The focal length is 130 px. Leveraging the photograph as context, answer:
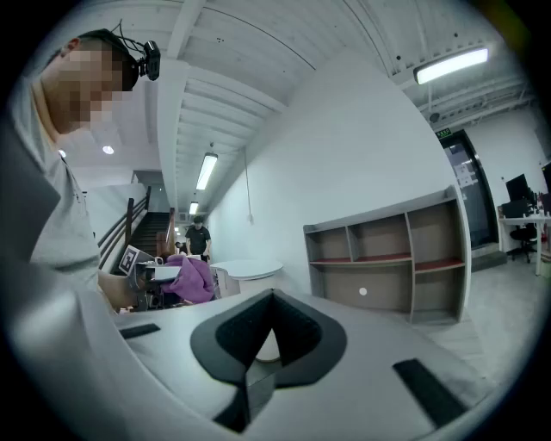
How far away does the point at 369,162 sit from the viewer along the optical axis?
663 millimetres

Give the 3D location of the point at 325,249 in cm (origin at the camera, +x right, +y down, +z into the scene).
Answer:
(35.3, 22.0, 89.3)

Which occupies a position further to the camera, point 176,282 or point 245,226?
point 245,226

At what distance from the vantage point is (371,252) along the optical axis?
645 millimetres

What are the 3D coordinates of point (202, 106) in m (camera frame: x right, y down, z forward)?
(-0.886, -1.363, 1.156)

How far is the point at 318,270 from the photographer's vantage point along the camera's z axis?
0.886 metres

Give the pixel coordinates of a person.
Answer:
(196, 238)

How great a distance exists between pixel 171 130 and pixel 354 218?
2.085 m

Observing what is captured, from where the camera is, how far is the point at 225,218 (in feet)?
8.745

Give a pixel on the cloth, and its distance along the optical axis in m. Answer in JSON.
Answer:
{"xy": [193, 281], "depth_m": 0.205}

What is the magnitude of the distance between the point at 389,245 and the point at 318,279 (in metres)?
0.524

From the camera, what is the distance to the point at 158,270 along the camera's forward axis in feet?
0.673

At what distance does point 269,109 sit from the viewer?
139.2 centimetres

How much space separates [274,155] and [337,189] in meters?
0.882

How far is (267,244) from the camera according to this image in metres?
1.472

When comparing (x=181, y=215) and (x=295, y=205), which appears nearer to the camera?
(x=295, y=205)

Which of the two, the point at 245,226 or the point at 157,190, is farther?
the point at 157,190

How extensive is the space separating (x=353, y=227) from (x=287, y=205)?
25.73 inches

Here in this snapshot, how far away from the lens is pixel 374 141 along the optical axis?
62.4 centimetres
